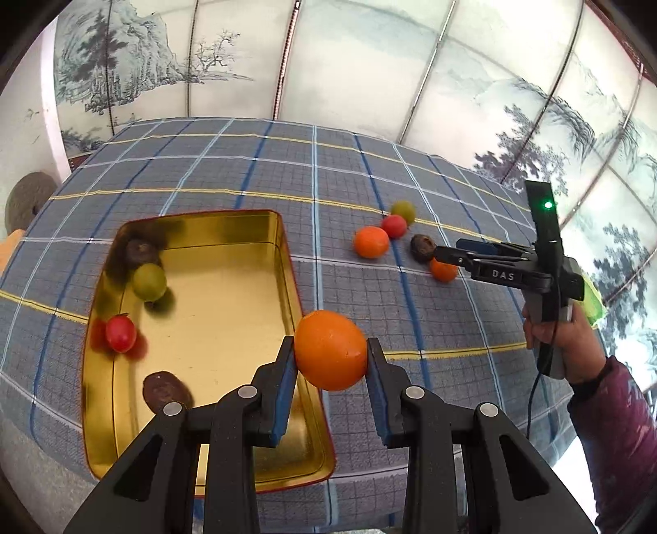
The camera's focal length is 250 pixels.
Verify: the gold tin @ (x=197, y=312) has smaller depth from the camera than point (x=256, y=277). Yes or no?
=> Yes
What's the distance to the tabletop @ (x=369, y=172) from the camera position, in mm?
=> Its depth is about 443 mm.
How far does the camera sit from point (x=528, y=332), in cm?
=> Close to 21.2 cm.
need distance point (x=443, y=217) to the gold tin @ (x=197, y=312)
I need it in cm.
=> roughly 40.6 cm
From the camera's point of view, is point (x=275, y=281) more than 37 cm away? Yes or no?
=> No
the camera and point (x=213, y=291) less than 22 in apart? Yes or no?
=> Yes
